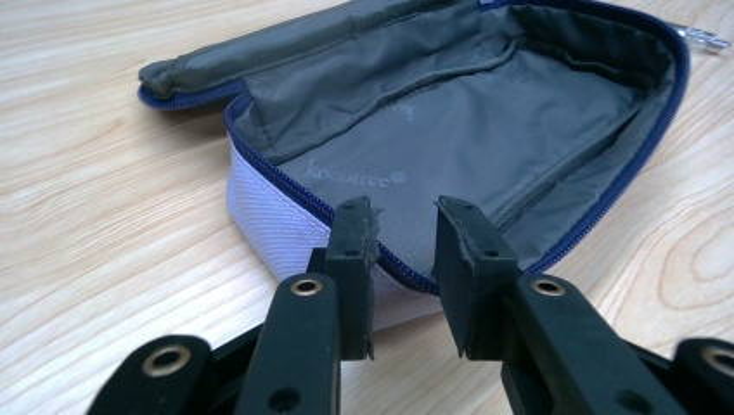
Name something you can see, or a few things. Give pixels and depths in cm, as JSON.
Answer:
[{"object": "open grey pencil case", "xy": [466, 130], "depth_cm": 20.6}]

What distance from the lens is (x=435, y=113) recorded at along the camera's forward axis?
215mm

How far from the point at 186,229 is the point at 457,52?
0.197m

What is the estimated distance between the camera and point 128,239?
0.506 feet

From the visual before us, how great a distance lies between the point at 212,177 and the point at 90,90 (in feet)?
0.376

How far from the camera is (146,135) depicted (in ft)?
0.645

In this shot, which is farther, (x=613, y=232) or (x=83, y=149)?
(x=83, y=149)

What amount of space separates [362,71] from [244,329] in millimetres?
152

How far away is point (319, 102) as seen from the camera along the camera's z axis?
0.204 metres

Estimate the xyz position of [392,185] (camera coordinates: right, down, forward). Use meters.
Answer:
(0.013, -0.010, 0.182)

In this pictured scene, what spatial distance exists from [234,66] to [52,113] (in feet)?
0.366

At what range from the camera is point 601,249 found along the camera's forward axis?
0.156 m

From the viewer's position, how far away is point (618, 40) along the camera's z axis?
225mm

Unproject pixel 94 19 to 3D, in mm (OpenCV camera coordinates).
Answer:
(-205, -141, 281)

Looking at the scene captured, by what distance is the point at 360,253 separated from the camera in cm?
7.6

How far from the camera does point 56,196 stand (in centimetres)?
16.8

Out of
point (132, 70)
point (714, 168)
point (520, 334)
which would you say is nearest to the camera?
point (520, 334)

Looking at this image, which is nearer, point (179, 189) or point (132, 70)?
point (179, 189)
